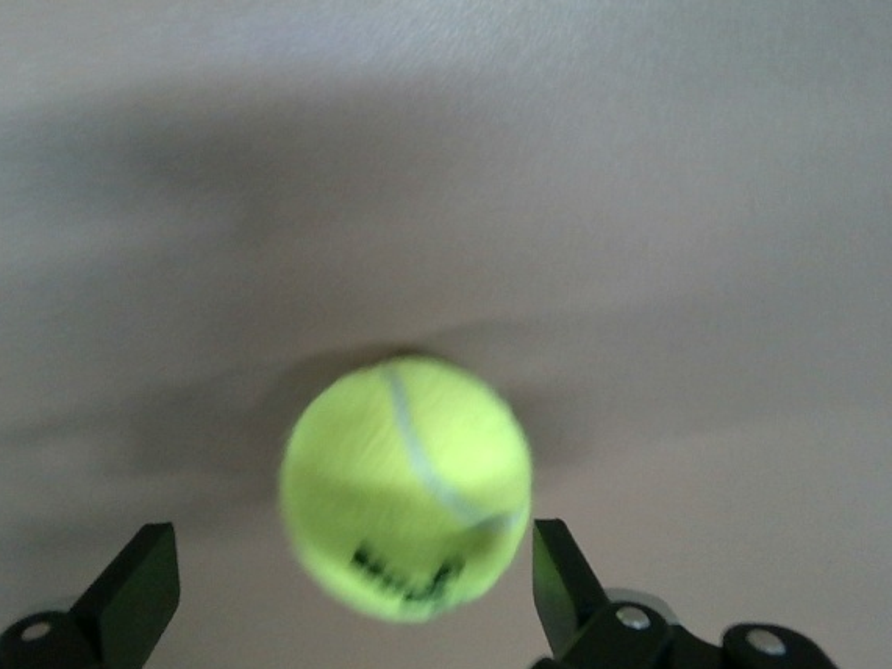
open gripper how much for the tennis ball? A rough figure will do.
6 centimetres
Depth reading at the tennis ball? A rough figure will do.
14 centimetres
